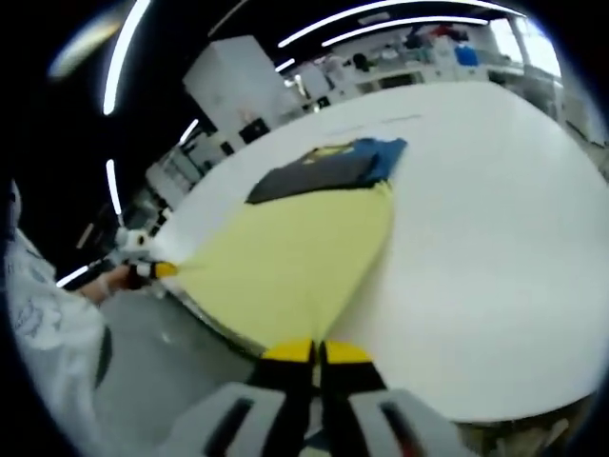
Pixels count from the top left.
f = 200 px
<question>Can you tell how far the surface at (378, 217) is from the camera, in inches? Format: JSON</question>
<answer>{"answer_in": 8.9}</answer>
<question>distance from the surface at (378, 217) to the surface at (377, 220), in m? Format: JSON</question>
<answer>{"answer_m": 0.005}</answer>
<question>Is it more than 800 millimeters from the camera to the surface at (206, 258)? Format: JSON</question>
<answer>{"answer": false}</answer>
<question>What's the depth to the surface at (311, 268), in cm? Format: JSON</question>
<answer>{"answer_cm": 21.0}</answer>
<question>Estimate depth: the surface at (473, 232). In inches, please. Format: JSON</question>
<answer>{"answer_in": 6.1}</answer>
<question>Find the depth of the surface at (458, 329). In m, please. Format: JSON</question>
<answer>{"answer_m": 0.115}</answer>
